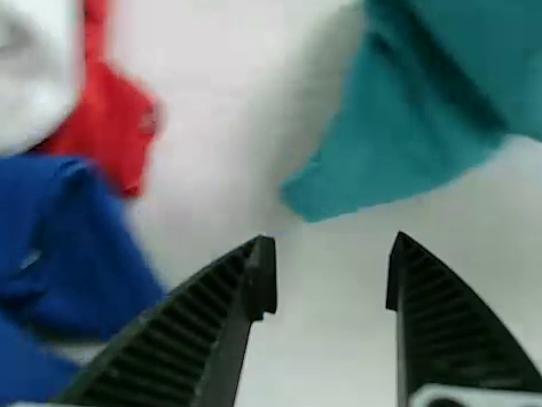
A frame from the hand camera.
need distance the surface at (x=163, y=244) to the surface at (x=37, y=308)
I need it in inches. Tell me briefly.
It comes to 1.7 inches.

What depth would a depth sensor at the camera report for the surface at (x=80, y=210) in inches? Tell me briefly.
Maybe 6.5 inches.

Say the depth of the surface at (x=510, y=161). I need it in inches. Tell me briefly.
About 6.8 inches.

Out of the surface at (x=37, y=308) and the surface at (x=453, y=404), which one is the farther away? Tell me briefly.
The surface at (x=37, y=308) is more distant.

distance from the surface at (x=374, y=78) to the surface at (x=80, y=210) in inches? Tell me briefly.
Close to 4.2 inches.

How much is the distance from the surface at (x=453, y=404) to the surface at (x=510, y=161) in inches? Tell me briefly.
The distance is about 4.7 inches.

